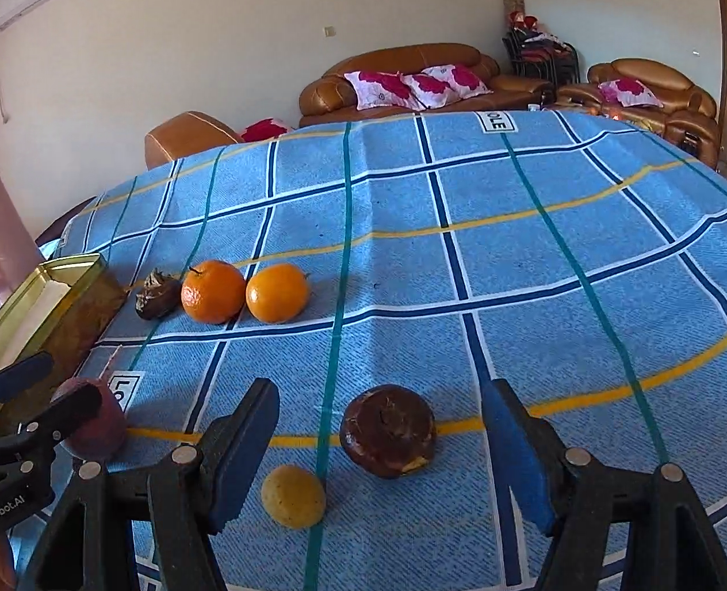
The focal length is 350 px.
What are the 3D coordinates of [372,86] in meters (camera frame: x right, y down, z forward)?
(0.051, -1.391, 2.065)

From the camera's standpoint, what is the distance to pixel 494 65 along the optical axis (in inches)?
108.10

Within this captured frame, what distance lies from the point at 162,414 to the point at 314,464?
0.10m

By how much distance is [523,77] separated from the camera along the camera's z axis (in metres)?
2.60

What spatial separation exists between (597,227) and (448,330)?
13.7cm

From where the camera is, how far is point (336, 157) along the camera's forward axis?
32.3 cm

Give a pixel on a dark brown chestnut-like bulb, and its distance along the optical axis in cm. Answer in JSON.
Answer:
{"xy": [389, 430], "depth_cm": 12.6}

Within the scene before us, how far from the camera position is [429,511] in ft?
0.39

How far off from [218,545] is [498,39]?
445.5cm

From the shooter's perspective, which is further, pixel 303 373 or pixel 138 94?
pixel 138 94

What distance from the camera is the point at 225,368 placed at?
19.9 cm

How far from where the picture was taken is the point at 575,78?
2.72 m

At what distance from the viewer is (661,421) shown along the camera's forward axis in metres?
0.11

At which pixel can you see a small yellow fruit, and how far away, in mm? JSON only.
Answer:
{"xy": [293, 496], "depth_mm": 116}

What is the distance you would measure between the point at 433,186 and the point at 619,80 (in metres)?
3.25

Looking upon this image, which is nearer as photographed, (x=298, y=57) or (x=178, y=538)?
(x=178, y=538)

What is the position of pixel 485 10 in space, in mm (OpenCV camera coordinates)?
(1295, -3111, 2748)

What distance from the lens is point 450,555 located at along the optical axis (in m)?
0.10

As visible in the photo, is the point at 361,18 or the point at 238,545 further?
the point at 361,18
